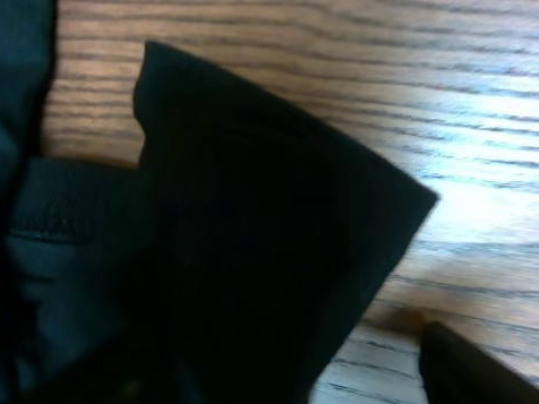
What forward advance puts the fingertips level with the black garment @ <200, 264>?
1.0 cm
wrist view, fingers at the black garment @ <200, 264>, up or down?
a) down b) up
b) up
Sideways, where's the black garment @ <200, 264> compared to the fingertips?
a) left: 2.4 cm b) right: 2.4 cm
a) left: 2.4 cm
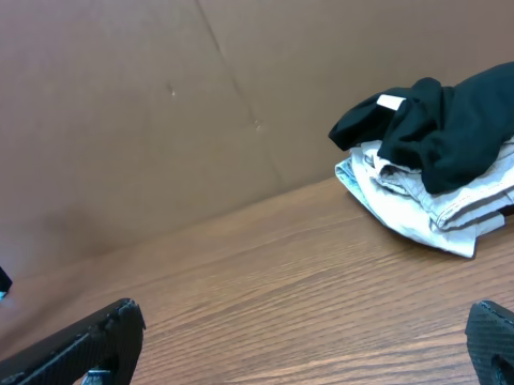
What forward advance puts the fingertips level with the black garment @ <443, 134>?
a) 10.2 cm b) 26.7 cm c) 43.1 cm d) 16.5 cm
b) 26.7 cm
Sideways, where's the black garment @ <443, 134> compared to the fingertips?
a) left: 13.7 cm b) right: 13.7 cm
b) right: 13.7 cm
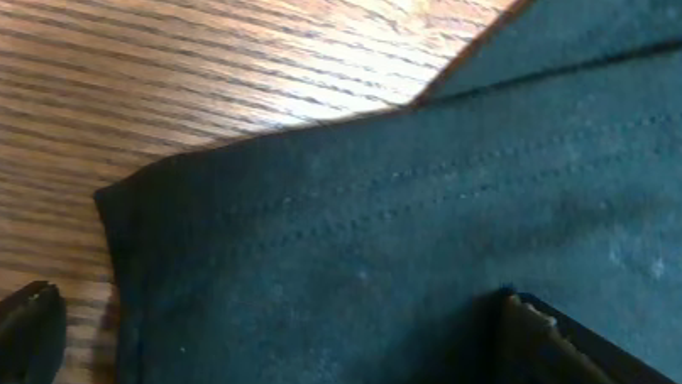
What forward advance puts the fingertips level with the black garment @ <596, 178>?
a) 3.5 cm b) 2.2 cm
b) 2.2 cm
Sideways, where's the black garment @ <596, 178> compared to the fingertips?
a) left: 6.3 cm b) right: 6.3 cm
b) right: 6.3 cm
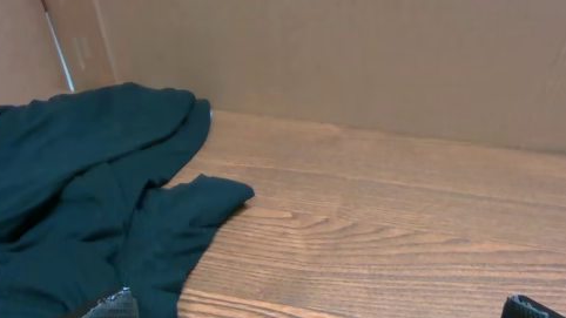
What forward advance puts the fingertips level with the black garment @ <68, 230>?
a) 19.5 cm b) 9.7 cm
a) 19.5 cm
Sideways, where's the black garment @ <68, 230> compared to the fingertips?
a) left: 21.4 cm b) right: 21.4 cm
a) left: 21.4 cm
